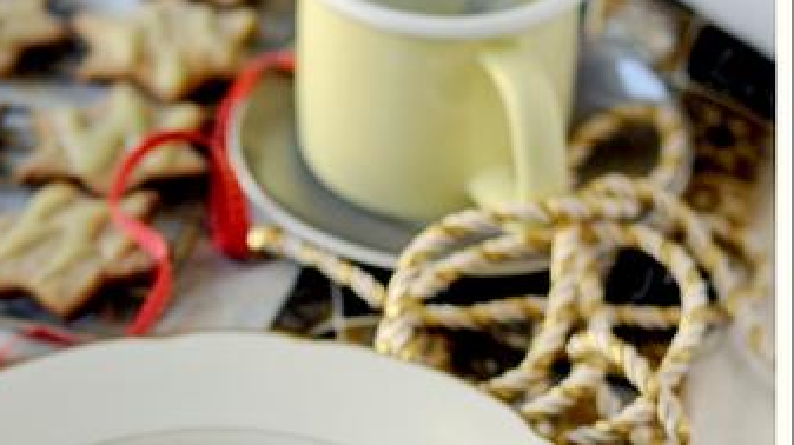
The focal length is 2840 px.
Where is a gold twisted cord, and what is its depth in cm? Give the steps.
Pixel: (578, 307)
Opposite edges: (253, 231), (752, 335)
Size in pixels = sqrt((752 - 253)**2 + (335 - 231)**2) = 510 px
Actual size ~ 14.7 cm
Depth = focal length * actual size / size in pixels = 2840 * 14.7 / 510 = 81.9 cm
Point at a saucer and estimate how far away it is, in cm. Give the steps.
Pixel: (347, 220)
Opposite edges: (248, 196), (667, 93)
Size in pixels = sqrt((667 - 248)**2 + (196 - 93)**2) = 431 px
Actual size ~ 13.3 cm
Depth = focal length * actual size / size in pixels = 2840 * 13.3 / 431 = 87.6 cm
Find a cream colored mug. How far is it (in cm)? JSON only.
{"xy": [418, 43], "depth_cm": 82.0}
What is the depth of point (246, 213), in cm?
85.8
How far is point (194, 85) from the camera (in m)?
0.91
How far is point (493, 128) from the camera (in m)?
0.84
